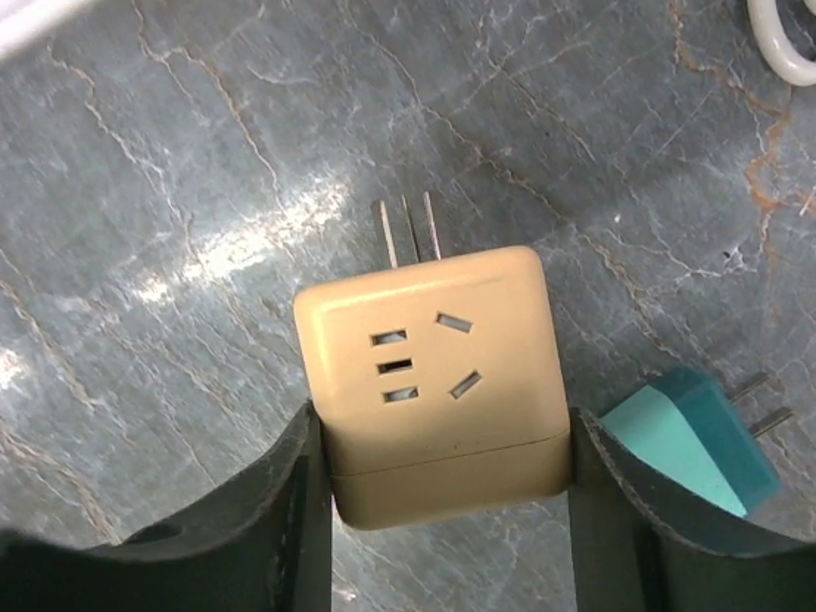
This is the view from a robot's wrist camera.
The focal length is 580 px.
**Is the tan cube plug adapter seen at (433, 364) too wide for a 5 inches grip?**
no

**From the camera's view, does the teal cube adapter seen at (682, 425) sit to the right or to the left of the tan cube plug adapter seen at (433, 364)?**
right

